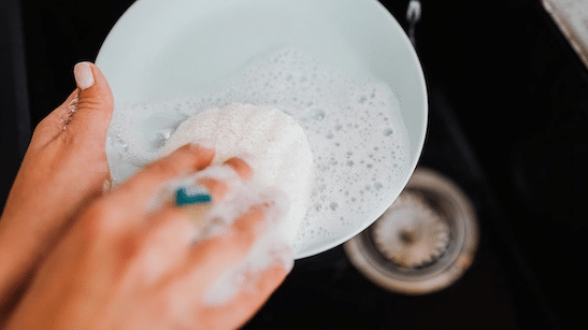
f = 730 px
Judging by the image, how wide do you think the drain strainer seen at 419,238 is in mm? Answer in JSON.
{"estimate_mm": 103}
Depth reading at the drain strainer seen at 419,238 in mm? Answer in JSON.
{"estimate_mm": 590}
